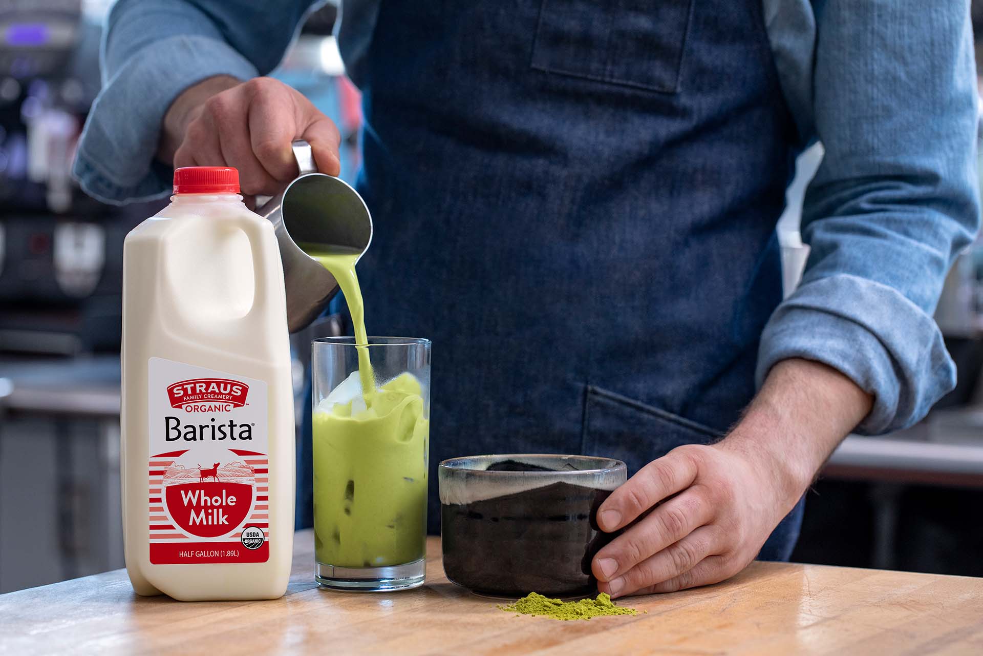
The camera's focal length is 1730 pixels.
Input: Give me the depth of the matcha powder pile. In centimeters, please.
Output: 96.9 centimetres
Input: Give me the depth of the stainless steel pitcher. In centimeters, please.
Output: 106.3 centimetres
Input: Give me the depth of the white milk jug. In centimeters, please.
Output: 97.5 centimetres
Input: Give me the depth of the black glazed bowl @ [524, 521]. In centimeters, please.
Output: 98.4 centimetres
